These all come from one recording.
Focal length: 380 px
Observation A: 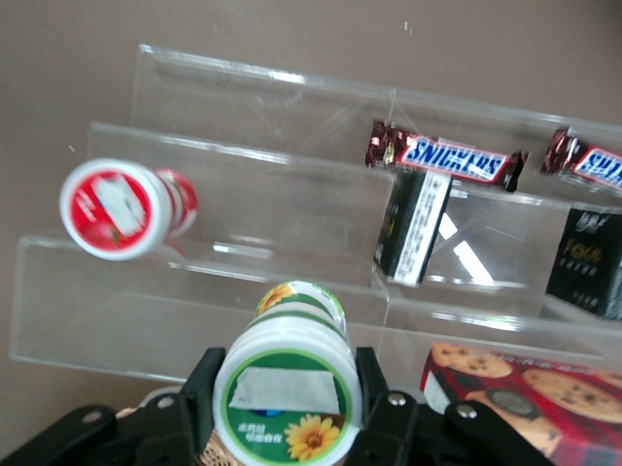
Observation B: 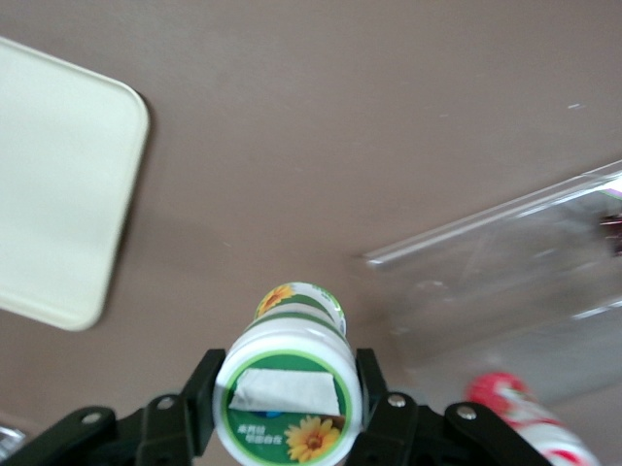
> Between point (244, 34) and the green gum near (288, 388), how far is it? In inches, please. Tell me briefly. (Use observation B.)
Best guess: 13.2 in.
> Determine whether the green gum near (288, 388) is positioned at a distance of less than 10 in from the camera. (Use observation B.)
Yes.
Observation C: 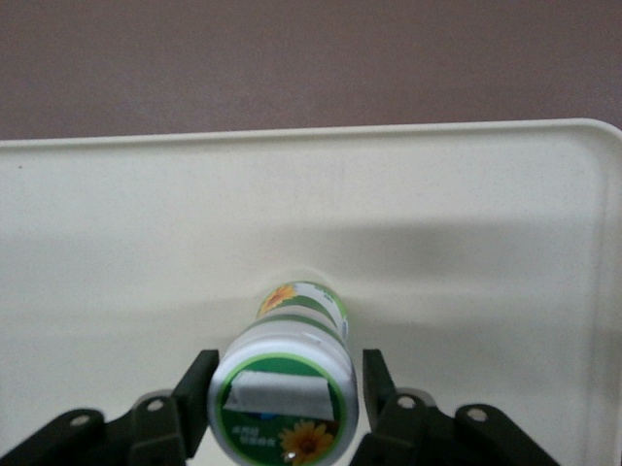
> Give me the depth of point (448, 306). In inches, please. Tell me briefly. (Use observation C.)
Approximately 8.2 in.
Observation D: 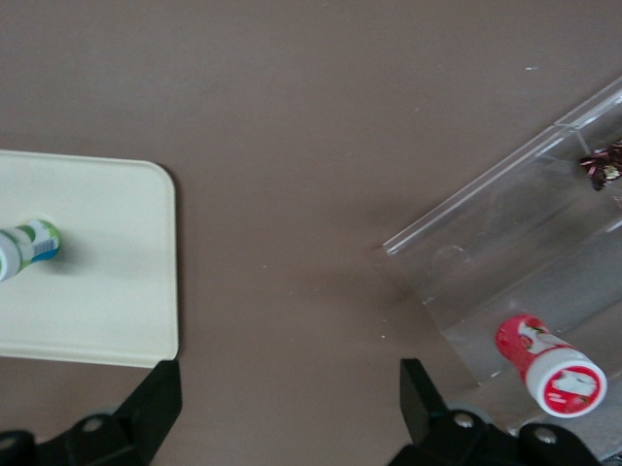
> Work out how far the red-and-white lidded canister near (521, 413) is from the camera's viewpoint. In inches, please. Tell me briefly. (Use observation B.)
It's about 10.5 in away.
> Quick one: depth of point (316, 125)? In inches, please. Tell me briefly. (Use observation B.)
It's about 14.4 in away.
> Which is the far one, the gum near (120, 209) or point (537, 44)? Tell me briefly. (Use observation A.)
That's point (537, 44).
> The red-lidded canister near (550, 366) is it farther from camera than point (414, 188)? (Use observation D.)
No.
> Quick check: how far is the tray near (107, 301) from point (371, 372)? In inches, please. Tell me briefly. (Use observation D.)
That's roughly 13.9 in.
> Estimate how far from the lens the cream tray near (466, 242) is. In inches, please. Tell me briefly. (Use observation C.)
8.0 in, roughly.
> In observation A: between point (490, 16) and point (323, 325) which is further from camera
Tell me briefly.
Point (490, 16) is deeper.
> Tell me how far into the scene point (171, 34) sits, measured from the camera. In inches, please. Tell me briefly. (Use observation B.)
Point (171, 34) sits about 13.9 in away.
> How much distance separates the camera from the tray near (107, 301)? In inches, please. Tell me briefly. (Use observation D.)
Estimated at 18.7 in.
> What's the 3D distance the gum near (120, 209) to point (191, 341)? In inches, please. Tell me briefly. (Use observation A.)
They're about 3.8 in apart.
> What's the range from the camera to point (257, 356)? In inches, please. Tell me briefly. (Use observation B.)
Point (257, 356) sits about 5.0 in away.
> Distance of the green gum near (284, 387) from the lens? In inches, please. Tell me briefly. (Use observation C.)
Depth: 5.0 in.
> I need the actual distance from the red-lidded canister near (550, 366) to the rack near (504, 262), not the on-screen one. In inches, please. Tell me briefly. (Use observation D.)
About 6.9 in apart.
